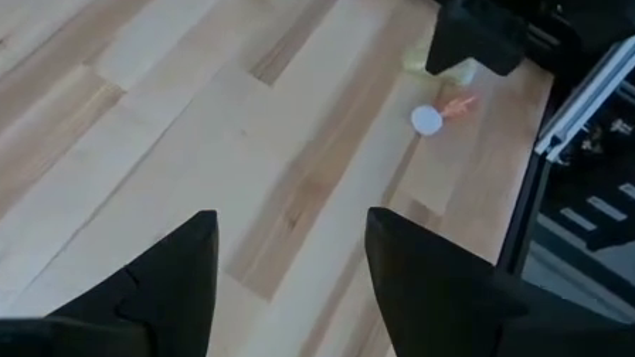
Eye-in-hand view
Measured at the fingertips, my distance to the white cap is 34.4cm.
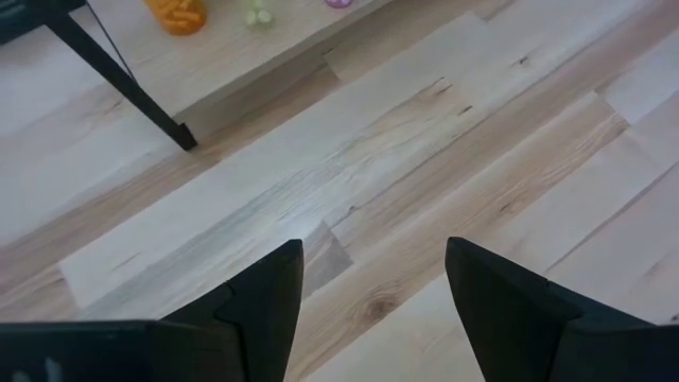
Measured at the fingertips, my distance to the orange bottle is 25.2cm.
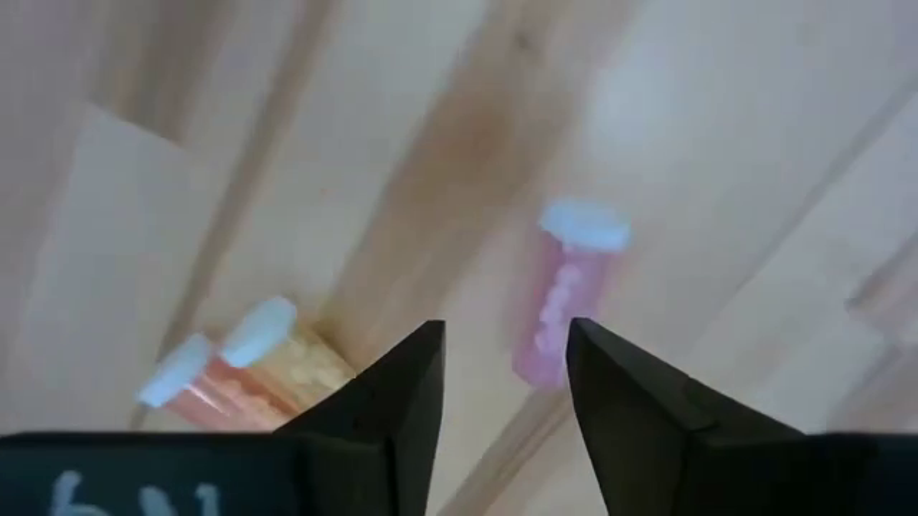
Measured at the fingertips, my distance to the white cap near x=263, y=330 is 9.4cm.
